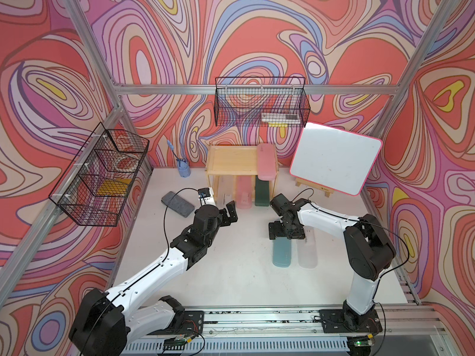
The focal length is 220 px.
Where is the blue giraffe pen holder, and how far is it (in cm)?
(184, 170), 114.7 cm
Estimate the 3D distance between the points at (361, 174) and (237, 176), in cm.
59.5
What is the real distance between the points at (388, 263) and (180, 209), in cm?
81.2
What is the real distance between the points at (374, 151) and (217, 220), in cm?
77.3
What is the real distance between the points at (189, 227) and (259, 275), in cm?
39.5
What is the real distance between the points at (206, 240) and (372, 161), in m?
0.80
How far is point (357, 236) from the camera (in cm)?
49.5
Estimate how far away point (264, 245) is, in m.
0.93
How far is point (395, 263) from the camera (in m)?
0.91
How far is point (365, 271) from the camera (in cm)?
50.6
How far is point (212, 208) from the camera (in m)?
0.62
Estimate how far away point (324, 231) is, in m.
0.60
